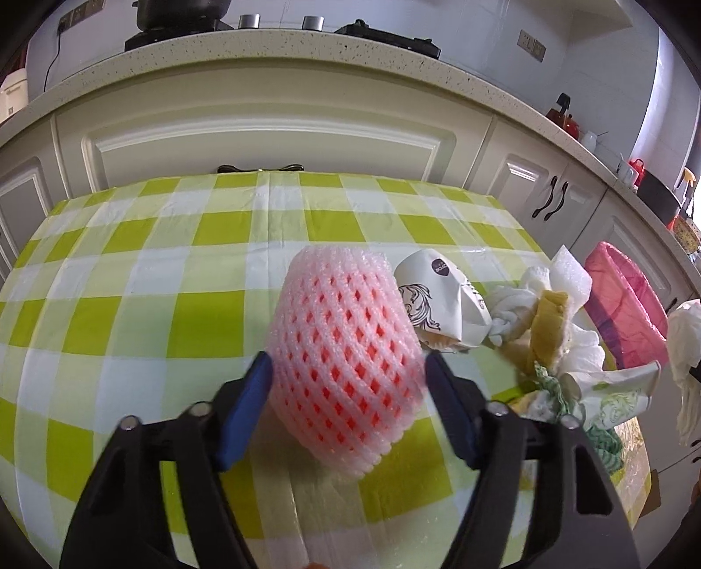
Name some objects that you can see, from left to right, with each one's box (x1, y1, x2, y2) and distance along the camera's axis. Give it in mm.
1. crumpled white paper cup: [394, 249, 492, 351], 166 mm
2. yellow sponge: [528, 290, 568, 371], 155 mm

